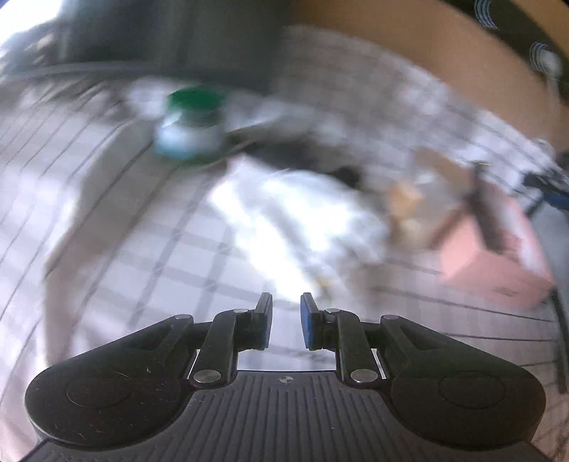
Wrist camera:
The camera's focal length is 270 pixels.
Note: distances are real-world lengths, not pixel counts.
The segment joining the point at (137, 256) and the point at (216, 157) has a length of 12.7 centimetres.
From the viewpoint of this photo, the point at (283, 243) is 21.3 centimetres away.
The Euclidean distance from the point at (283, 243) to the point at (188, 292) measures 8.4 centimetres.
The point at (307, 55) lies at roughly 31.8 centimetres from the camera.
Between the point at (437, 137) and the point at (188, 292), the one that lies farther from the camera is the point at (437, 137).
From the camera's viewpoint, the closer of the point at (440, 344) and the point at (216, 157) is the point at (440, 344).
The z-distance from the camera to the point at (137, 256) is 20.0 centimetres.
